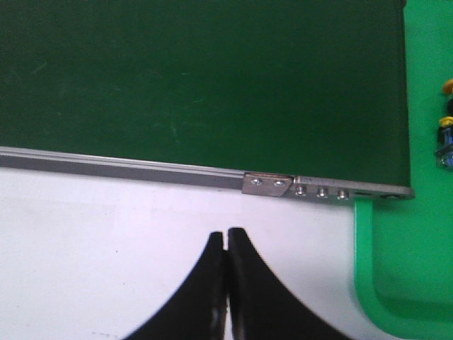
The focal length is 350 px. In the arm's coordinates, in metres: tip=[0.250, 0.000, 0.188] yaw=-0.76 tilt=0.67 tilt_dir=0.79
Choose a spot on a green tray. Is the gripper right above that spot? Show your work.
Green tray: at (403, 242)
Where the gripper would land: (229, 265)
Offset right in the image: about 0.144 m
Offset up in the image: about 0.018 m
Image right, in the arm's axes = (cos(yaw), sin(yaw)) = (cos(-0.76), sin(-0.76)) = (0.725, -0.689)
Image up, in the arm's axes = (-sin(yaw), cos(yaw)) = (0.689, 0.725)
Move = offset right * image right + offset up * image up = 0.144 * (0.725, -0.689) + 0.018 * (0.689, 0.725) = (0.117, -0.086) m
Goal = tip + move = (0.250, 0.000) + (0.117, -0.086) = (0.367, -0.086) m
Distance to move = sqrt(0.117^2 + (-0.086)^2) = 0.145 m
Lined up (within 0.02 m)? 0.145 >= 0.02, so no
